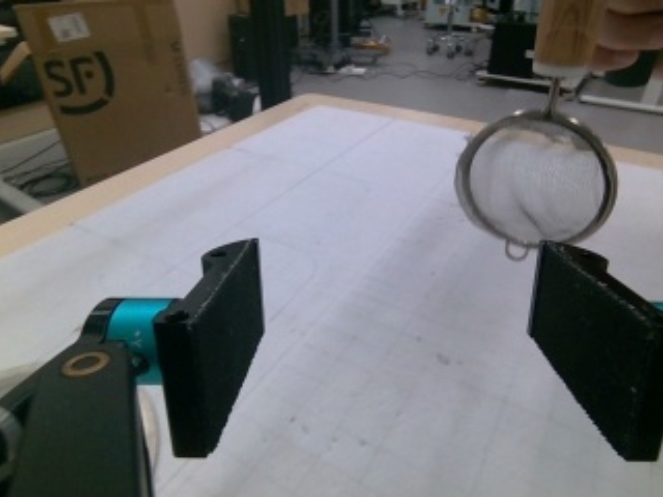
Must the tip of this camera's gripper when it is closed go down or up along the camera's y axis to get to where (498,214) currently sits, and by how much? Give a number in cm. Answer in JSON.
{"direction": "up", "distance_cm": 2.3}

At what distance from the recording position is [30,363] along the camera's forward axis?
10.97 inches

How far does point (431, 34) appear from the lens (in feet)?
14.254

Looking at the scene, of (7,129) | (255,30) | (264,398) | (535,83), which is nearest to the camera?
(264,398)

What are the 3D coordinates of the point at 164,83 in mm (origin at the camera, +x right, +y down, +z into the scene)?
(-678, -673, 1867)

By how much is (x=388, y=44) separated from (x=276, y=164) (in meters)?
3.678

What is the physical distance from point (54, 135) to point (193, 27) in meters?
1.195

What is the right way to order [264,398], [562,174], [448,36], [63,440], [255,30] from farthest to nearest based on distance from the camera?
[448,36] → [255,30] → [264,398] → [562,174] → [63,440]

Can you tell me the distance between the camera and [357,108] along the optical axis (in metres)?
0.718

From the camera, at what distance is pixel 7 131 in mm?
2366

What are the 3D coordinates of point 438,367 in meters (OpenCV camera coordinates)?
(0.064, 0.071, 0.265)

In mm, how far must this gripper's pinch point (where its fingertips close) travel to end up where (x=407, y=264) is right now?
242

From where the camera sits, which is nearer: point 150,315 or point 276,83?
point 150,315

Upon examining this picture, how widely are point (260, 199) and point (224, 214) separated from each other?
3.9 cm

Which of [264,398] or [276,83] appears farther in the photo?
[276,83]

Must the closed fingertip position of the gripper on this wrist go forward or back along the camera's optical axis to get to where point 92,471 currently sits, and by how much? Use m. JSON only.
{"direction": "back", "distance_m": 0.067}

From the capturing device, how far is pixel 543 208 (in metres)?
0.193

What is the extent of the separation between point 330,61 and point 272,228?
11.218ft

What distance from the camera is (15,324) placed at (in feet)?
1.010

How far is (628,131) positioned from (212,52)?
2.730 metres

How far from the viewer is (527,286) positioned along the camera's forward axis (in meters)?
0.323

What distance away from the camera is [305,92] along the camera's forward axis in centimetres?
306.3

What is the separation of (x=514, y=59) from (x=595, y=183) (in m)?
3.285

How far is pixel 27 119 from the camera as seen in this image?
241.9 centimetres

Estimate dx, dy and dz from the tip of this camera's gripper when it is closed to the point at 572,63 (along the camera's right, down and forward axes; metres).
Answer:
(0.074, -0.076, 0.049)

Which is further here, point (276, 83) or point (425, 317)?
point (276, 83)

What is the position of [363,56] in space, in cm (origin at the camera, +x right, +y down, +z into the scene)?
(27.7, -162.7, 380.2)
